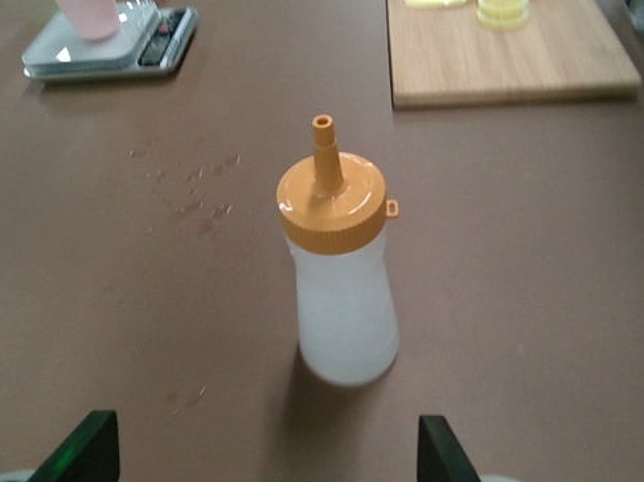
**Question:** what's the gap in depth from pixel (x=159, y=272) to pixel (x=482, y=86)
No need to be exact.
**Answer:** Around 93mm deeper.

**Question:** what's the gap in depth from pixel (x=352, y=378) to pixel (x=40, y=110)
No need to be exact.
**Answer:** Around 260mm deeper.

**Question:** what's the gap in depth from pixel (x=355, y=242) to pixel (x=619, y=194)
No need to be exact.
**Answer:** Around 193mm deeper.

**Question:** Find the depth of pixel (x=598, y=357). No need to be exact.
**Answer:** Maybe 350mm.

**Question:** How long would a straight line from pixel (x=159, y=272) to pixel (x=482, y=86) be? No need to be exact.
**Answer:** Straight line: 365mm.

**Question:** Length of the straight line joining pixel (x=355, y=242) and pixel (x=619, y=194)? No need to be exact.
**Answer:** Around 307mm, point to point.

